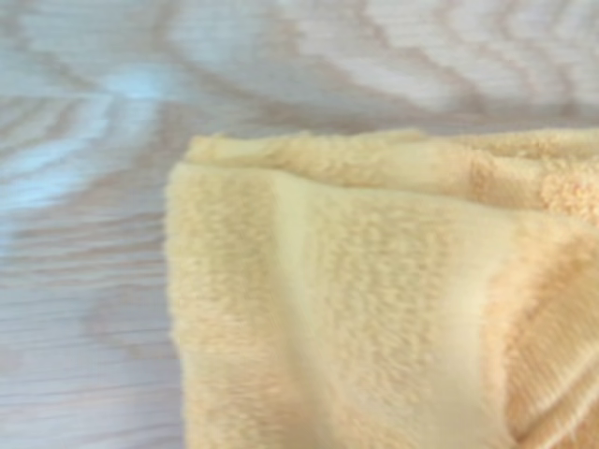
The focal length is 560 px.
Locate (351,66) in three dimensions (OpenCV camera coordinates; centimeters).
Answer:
(1.3, -4.8, 16.6)

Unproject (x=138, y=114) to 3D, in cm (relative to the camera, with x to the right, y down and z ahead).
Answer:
(-4.7, -3.2, 15.8)

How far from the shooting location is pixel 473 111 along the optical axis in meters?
0.171

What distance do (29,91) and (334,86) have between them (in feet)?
0.278

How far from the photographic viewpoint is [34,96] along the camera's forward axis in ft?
0.509

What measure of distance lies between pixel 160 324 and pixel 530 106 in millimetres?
128

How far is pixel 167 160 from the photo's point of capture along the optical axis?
6.28 inches

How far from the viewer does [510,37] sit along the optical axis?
172 millimetres

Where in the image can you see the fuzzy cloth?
[374,298]

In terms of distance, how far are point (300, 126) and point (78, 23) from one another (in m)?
0.068

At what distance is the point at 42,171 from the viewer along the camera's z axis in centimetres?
15.6

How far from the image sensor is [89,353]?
0.158 metres

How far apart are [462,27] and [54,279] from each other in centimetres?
13.9

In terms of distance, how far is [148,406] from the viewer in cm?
16.0

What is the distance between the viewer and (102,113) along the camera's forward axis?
0.516ft
